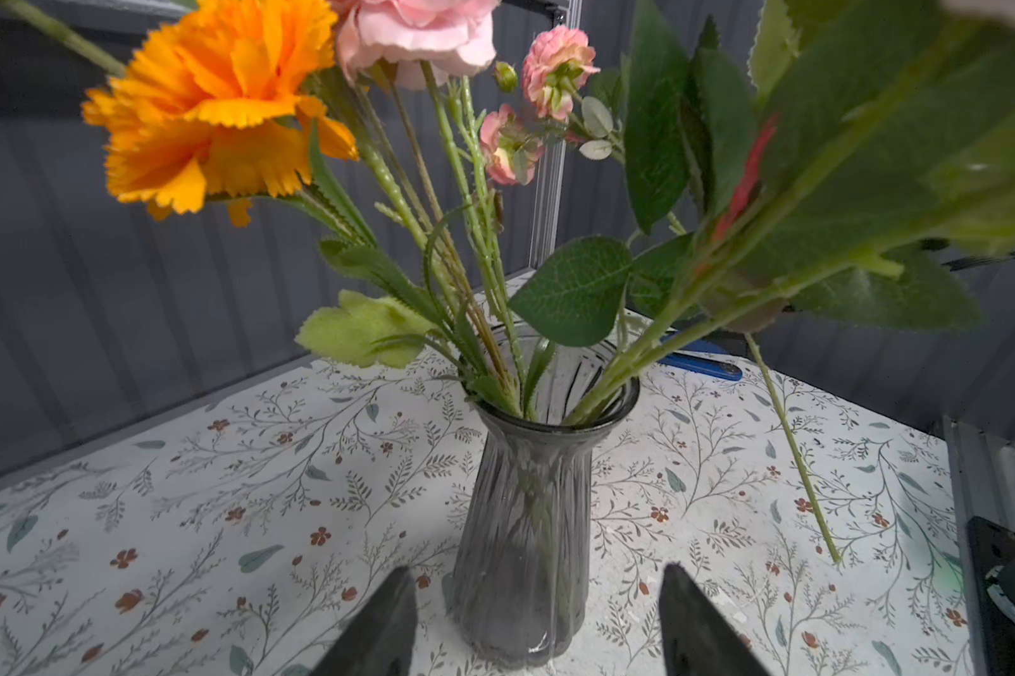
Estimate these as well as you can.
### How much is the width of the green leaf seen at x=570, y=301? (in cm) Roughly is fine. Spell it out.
Four centimetres.

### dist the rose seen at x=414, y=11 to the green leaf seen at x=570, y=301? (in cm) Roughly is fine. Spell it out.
Ten centimetres.

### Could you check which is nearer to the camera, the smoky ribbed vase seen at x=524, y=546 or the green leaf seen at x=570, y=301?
The green leaf.

